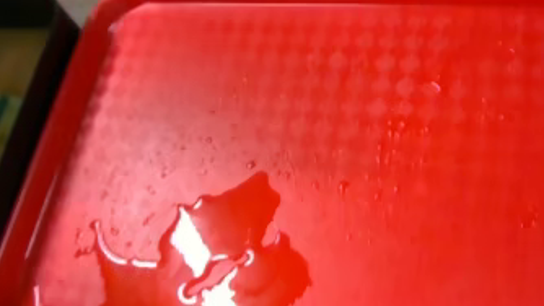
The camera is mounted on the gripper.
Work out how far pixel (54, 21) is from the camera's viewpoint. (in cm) Around 44.5 cm.
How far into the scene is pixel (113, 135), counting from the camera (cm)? Around 42.7 cm.
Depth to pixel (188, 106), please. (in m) Around 0.410 m.
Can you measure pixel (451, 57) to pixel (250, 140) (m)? Around 0.151 m.
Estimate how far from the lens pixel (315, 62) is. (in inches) Around 15.0 in.
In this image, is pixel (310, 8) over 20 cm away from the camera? Yes.
